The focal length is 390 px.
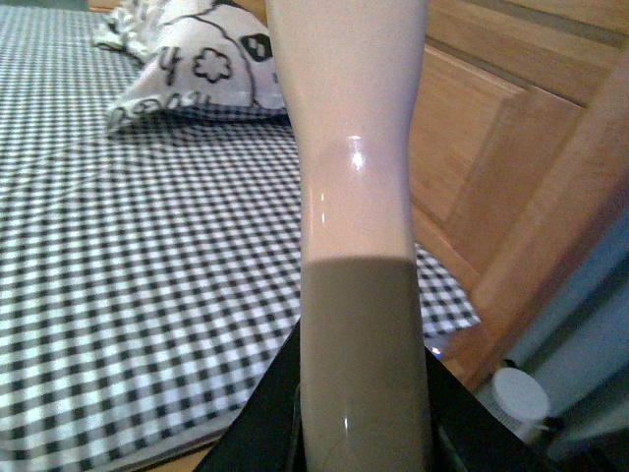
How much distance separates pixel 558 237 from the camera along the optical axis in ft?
1.357

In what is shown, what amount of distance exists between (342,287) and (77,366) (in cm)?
36.8

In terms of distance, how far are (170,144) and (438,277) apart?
1.633 feet

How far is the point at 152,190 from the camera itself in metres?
0.563

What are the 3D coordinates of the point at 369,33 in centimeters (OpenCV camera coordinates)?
(1.3, -5.0, 9.5)

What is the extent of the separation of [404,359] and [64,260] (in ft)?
1.551

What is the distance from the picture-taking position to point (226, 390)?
35.9cm

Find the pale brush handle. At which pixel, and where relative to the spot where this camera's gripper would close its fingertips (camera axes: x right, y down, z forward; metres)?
(354, 167), offset (0.000, -0.038, -0.017)

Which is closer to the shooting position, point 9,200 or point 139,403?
point 139,403

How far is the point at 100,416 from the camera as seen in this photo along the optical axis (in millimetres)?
324

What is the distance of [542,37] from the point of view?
0.404 m

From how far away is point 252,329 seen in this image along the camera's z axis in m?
0.404

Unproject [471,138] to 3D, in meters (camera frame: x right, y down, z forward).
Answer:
(0.200, -0.131, 0.499)

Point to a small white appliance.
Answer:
(518, 396)

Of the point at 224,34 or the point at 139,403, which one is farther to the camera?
the point at 224,34

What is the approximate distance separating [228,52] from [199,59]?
54mm

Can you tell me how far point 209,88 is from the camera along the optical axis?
0.659 meters

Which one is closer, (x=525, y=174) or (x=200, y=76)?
(x=525, y=174)

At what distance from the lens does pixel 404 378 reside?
0.068 metres
